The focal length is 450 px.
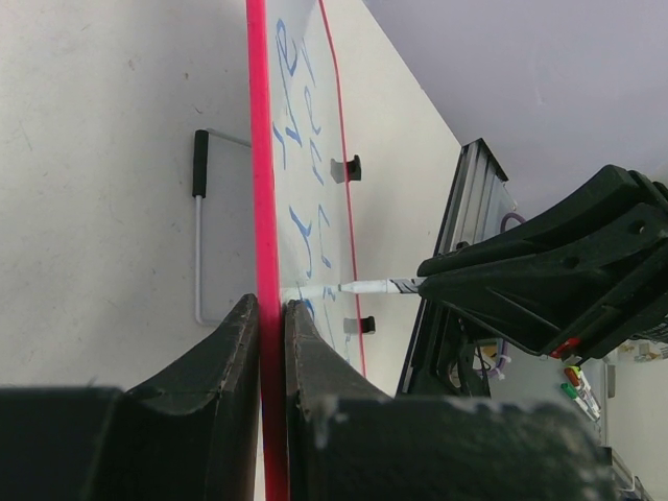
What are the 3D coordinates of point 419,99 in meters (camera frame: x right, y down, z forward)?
(0.112, -0.201, 0.616)

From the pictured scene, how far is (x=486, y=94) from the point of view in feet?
2.207

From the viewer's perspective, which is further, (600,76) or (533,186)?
(533,186)

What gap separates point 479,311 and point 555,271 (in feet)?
0.160

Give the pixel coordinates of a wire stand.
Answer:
[199, 240]

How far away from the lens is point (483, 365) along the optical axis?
1.885 ft

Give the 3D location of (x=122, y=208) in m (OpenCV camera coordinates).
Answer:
(-0.139, -0.028, 0.284)

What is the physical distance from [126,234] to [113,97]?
9.6 cm

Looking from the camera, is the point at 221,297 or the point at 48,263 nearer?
the point at 48,263

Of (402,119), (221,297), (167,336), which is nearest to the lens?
(167,336)

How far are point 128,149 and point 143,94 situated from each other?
0.153ft

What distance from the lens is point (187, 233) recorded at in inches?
12.48

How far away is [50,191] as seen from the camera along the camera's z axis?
253 millimetres

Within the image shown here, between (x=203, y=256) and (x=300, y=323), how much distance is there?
0.226 m

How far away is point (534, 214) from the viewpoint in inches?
31.70

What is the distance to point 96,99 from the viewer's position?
0.936 feet

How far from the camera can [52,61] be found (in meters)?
0.269

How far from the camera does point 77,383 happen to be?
0.243 meters
